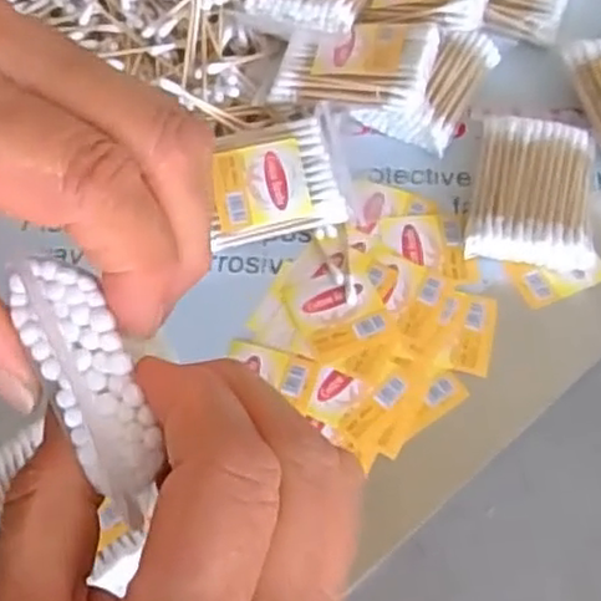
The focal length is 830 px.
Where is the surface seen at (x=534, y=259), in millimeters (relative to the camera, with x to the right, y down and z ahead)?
(108, -19, 384)

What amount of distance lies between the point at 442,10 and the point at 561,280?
0.485 feet

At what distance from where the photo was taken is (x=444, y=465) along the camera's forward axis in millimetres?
349

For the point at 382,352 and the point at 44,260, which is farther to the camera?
the point at 382,352

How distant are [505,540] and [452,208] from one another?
0.460 metres

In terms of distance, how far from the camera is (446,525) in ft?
2.552

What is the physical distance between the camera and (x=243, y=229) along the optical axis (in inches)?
15.08

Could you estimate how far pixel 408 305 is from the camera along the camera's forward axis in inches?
14.99

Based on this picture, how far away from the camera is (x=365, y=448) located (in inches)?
13.81

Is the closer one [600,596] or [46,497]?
[46,497]

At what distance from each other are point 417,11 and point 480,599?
0.539 meters

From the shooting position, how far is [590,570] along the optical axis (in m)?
0.761

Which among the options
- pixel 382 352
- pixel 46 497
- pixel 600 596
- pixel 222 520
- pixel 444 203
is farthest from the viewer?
pixel 600 596

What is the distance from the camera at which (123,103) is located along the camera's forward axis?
0.568 feet

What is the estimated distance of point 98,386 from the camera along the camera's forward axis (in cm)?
18.4

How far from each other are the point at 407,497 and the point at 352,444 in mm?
31

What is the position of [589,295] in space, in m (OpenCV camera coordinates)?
(0.133, -0.002, 0.384)

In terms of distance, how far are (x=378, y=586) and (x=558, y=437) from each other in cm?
21.9

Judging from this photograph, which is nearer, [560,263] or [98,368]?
[98,368]

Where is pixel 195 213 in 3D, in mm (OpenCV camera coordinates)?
(-23, -20, 185)

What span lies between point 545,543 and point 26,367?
26.68 inches

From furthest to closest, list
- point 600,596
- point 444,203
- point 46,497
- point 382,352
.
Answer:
1. point 600,596
2. point 444,203
3. point 382,352
4. point 46,497

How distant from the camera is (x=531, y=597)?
2.470ft
